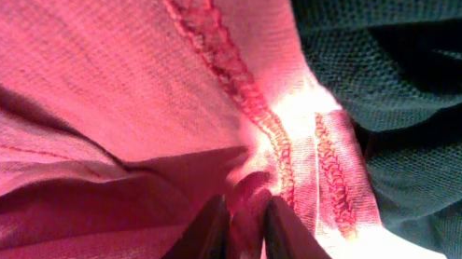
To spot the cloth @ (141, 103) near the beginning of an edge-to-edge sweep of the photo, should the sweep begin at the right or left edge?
left

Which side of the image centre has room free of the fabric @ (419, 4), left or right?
left

